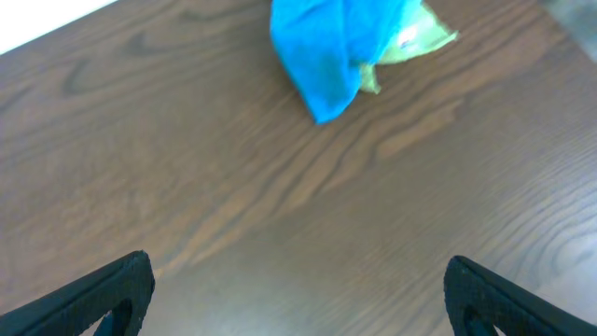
(1) What two moves in the plane perpendicular to the gripper's axis would put the TCP in line with the blue cloth at x=332, y=34? Roughly is fine.
Solution: 4 cm to the right / 7 cm up.
(2) pointing at the green cloth at x=425, y=36: required horizontal and vertical move
Roughly is fine.
Solution: 15 cm to the right / 6 cm up.
(3) From the tips of the fingers, how far forward along the approach axis is the blue cloth at x=332, y=34? Roughly is fine.
Solution: 26 cm.
